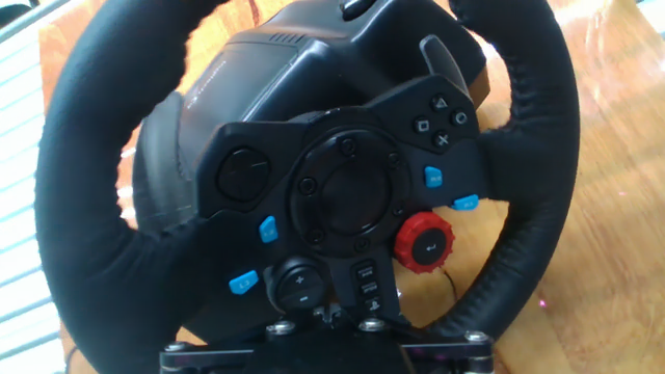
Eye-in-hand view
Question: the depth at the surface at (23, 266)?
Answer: About 20.5 inches from the camera.

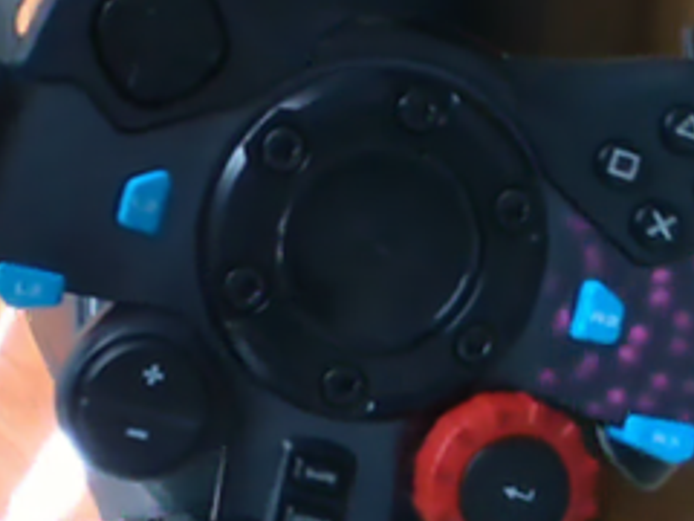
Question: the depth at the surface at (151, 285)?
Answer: About 10.2 inches from the camera.

